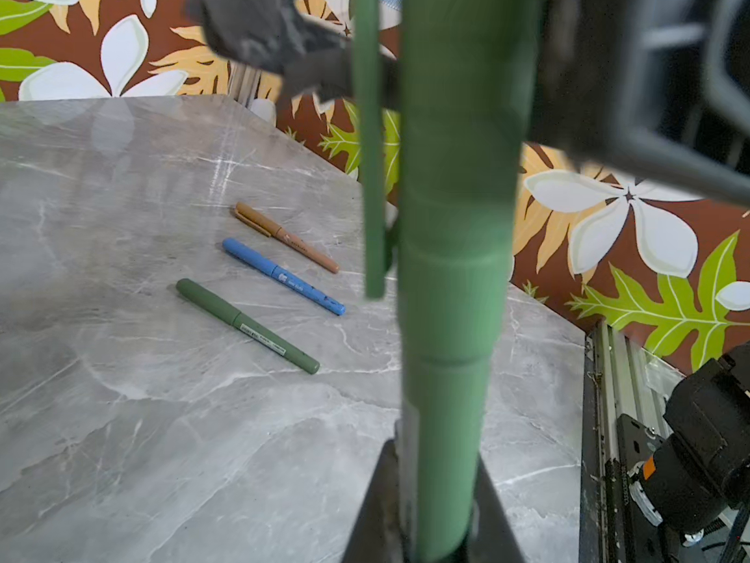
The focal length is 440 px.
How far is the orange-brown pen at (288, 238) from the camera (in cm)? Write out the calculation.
Actual span: about 13.5 cm
Opposite edges: (235, 207), (339, 269)
Span in pixels = sqrt((339 - 235)^2 + (269 - 207)^2) = 121 px
Depth = focal length * actual span / span in pixels = 440 * 13.5 / 121 = 49.1 cm
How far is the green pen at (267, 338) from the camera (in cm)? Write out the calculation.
Actual span: about 13.8 cm
Opposite edges: (177, 282), (318, 369)
Span in pixels = sqrt((318 - 177)^2 + (369 - 282)^2) = 166 px
Depth = focal length * actual span / span in pixels = 440 * 13.8 / 166 = 36.6 cm
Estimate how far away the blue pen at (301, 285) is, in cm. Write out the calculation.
Actual span: about 14.0 cm
Opposite edges: (222, 240), (345, 311)
Span in pixels = sqrt((345 - 222)^2 + (311 - 240)^2) = 142 px
Depth = focal length * actual span / span in pixels = 440 * 14.0 / 142 = 43.4 cm
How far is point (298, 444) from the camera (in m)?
0.32
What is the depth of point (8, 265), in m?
0.33
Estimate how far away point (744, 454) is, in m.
0.33
